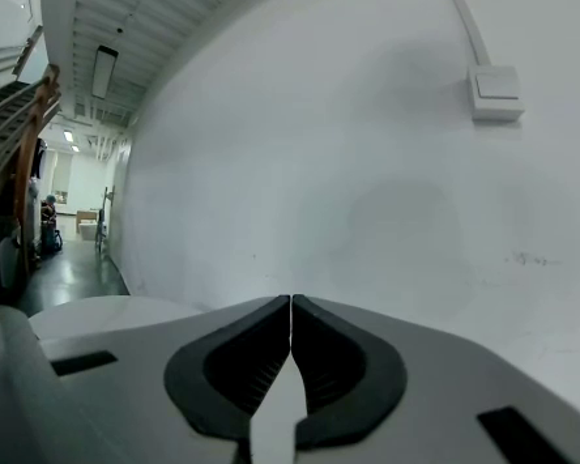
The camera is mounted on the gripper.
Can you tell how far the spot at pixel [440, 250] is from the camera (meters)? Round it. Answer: 0.27 meters.
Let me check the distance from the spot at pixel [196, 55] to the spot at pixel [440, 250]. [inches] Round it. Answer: 60 inches.
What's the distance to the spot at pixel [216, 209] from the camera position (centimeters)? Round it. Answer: 63 centimeters.
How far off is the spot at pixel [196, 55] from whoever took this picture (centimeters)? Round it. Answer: 88 centimeters.
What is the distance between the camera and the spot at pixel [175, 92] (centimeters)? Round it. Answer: 102 centimeters.
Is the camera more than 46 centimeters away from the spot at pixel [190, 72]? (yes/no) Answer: Yes.
